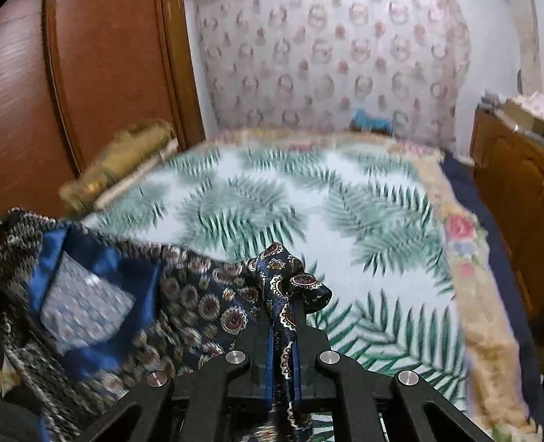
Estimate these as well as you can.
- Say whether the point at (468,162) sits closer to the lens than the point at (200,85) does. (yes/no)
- Yes.
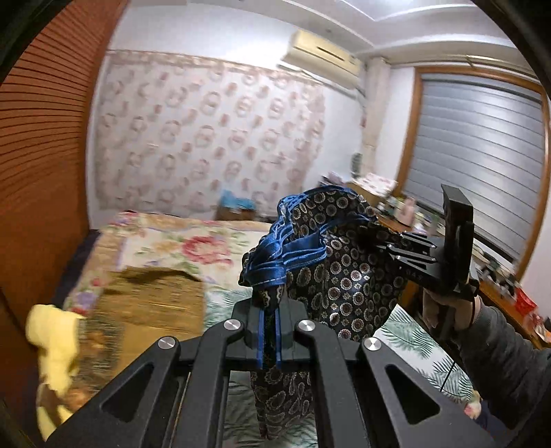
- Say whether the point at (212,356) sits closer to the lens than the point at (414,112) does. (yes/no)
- Yes.
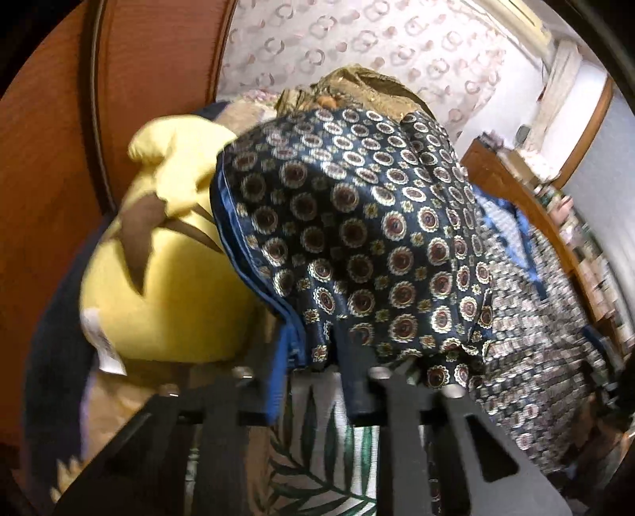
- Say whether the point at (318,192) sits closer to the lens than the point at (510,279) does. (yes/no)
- Yes.
